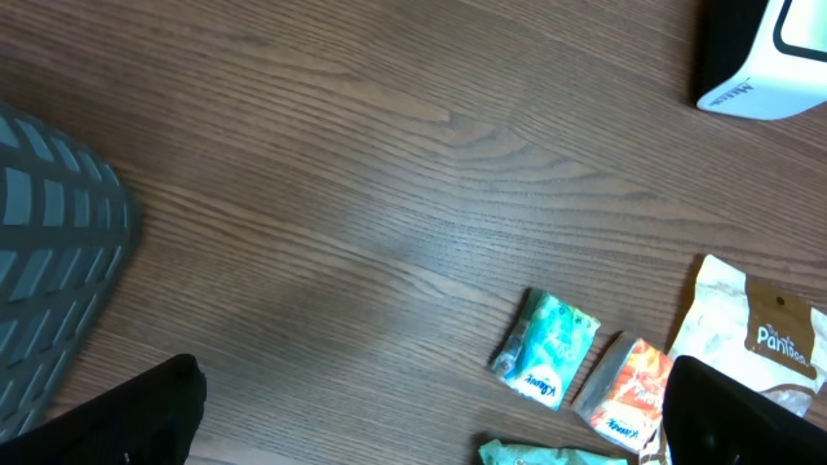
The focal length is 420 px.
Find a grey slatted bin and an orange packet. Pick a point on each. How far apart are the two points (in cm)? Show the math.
Grey slatted bin: at (70, 226), depth ≈ 19.4 cm
Orange packet: at (618, 402), depth ≈ 30.7 cm
Offset across the image ≈ 33.6 cm
Depth offset = 30.7 − 19.4 = 11.3 cm
Straight-line distance = √(offset across the image² + depth offset²) = √(33.6² + 11.3²) = 35.4 cm
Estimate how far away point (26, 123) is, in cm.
18.2
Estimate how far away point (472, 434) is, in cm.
32.1
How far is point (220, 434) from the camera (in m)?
0.297
